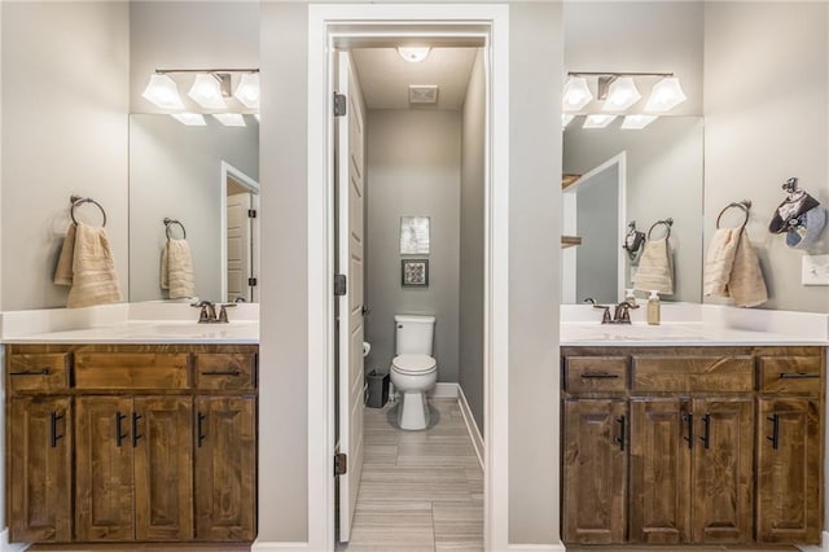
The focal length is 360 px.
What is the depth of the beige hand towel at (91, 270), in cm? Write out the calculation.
Endpoints: (82, 222), (82, 307)
True span: about 38.4 cm
Apparent span = 307 - 222 = 85 px
Depth = focal length * true span / apparent span = 360 * 38.4 / 85 = 162.6 cm
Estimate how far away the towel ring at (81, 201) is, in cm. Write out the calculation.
Endpoints: (69, 211), (105, 211)
True span: about 17.4 cm
Apparent span = 105 - 69 = 36 px
Depth = focal length * true span / apparent span = 360 * 17.4 / 36 = 174.0 cm
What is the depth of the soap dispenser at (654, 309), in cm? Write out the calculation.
Endpoints: (653, 290), (653, 325)
True span: about 19.3 cm
Apparent span = 325 - 290 = 35 px
Depth = focal length * true span / apparent span = 360 * 19.3 / 35 = 198.5 cm
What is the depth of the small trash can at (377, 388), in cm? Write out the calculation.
Endpoints: (378, 370), (377, 408)
True span: about 31.6 cm
Apparent span = sqrt((378 - 377)^2 + (408 - 370)^2) = 38 px
Depth = focal length * true span / apparent span = 360 * 31.6 / 38 = 299.4 cm
